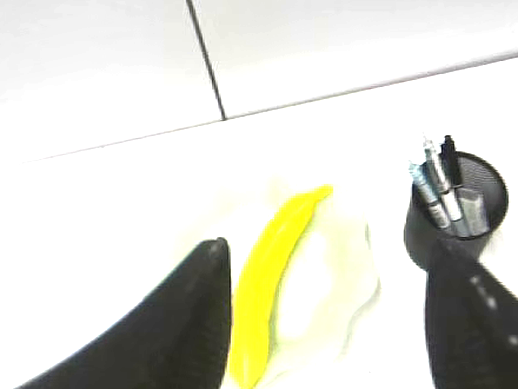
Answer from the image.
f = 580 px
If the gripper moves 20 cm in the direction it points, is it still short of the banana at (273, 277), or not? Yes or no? yes
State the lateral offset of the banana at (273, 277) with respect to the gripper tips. left by 4.2 cm
